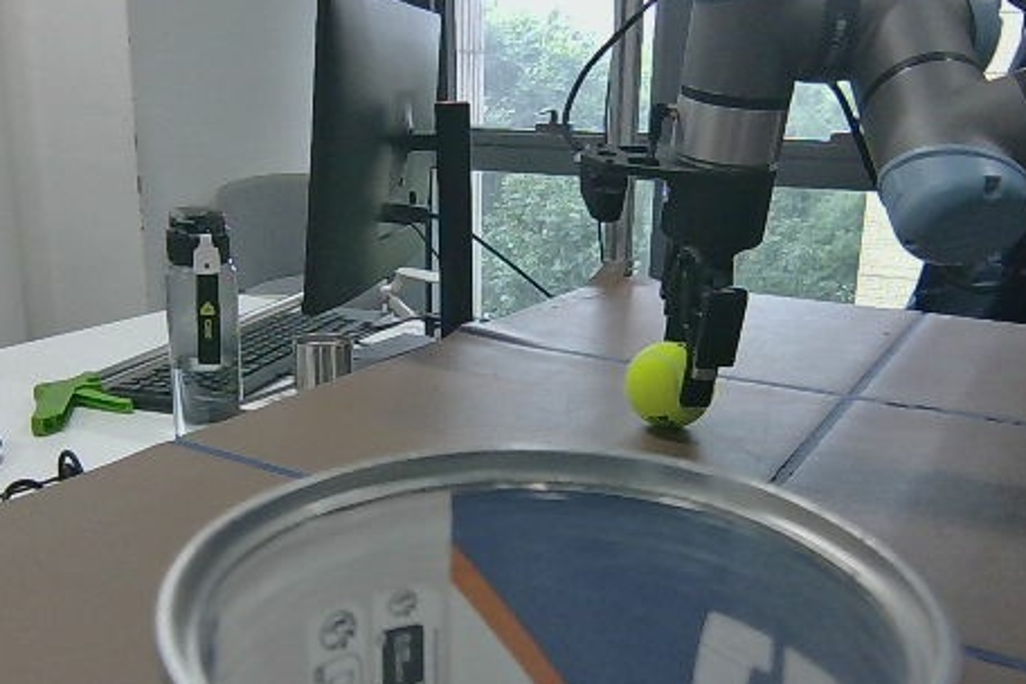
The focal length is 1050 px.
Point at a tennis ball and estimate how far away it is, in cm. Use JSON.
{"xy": [653, 374], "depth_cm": 77.8}
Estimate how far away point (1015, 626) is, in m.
0.517
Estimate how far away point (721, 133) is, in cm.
69.2
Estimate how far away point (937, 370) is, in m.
0.976
